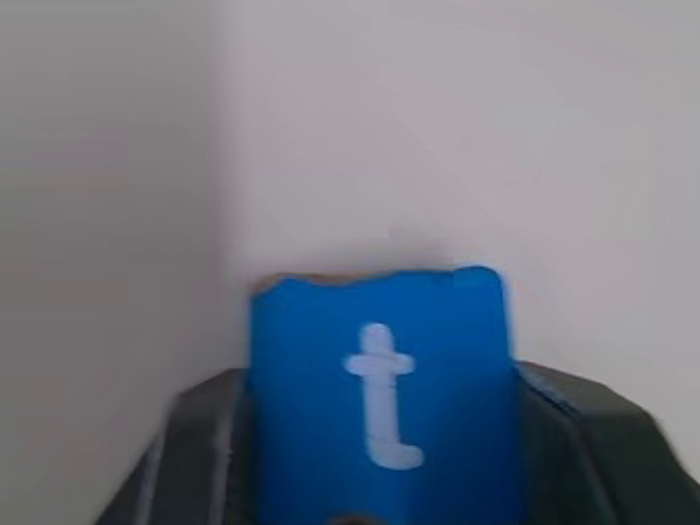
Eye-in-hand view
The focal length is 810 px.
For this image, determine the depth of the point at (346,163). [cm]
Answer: 11.2 cm.
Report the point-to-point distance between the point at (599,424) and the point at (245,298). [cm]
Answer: 4.6 cm
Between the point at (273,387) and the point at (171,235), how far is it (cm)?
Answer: About 2.7 cm, straight-line.
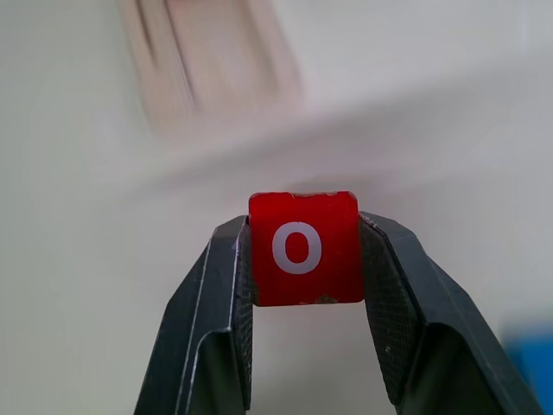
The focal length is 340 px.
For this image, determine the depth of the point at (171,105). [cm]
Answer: 13.5 cm.
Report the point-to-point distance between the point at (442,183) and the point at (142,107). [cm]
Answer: 11.8 cm
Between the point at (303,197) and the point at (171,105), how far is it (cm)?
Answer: About 7.3 cm, straight-line.
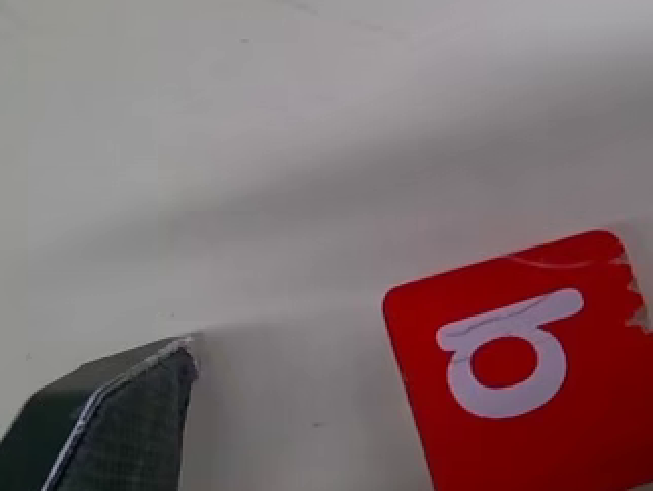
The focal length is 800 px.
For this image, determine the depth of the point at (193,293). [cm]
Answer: 10.6 cm.
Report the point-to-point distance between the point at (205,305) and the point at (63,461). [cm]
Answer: 3.9 cm
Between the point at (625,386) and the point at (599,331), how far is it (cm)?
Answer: About 0.7 cm, straight-line.
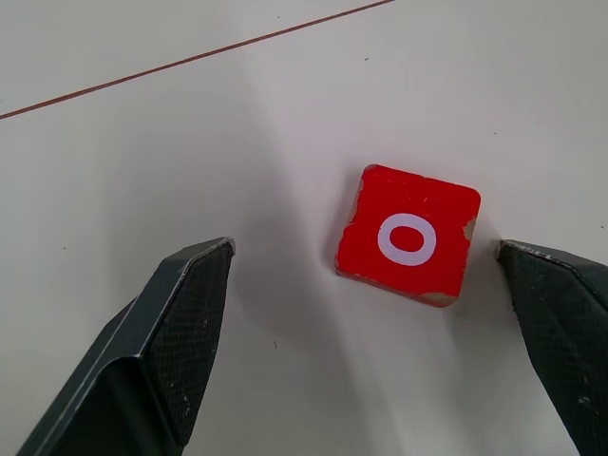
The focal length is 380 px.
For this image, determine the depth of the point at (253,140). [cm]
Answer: 12.1 cm.
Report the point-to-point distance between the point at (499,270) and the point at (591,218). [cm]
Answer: 3.1 cm
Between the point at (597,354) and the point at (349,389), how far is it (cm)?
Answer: About 5.3 cm, straight-line.
